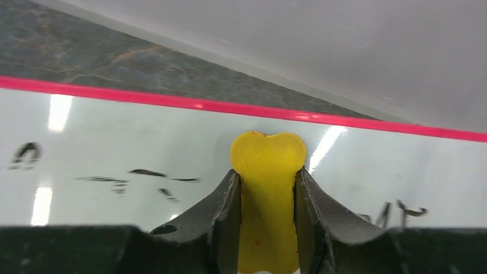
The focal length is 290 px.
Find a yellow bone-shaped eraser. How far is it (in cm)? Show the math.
Position in the image: (266, 155)
Edge pixels: (265, 270), (268, 135)
Size in the image = √((268 − 265)² + (270 − 135)²) = 135 px
True size ≈ 6.5 cm
Distance from the camera = focal length × true size ÷ size in the image = 290 × 6.5 ÷ 135 = 14.0 cm
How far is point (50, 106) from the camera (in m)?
0.134
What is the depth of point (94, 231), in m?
0.033
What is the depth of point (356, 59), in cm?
37.7
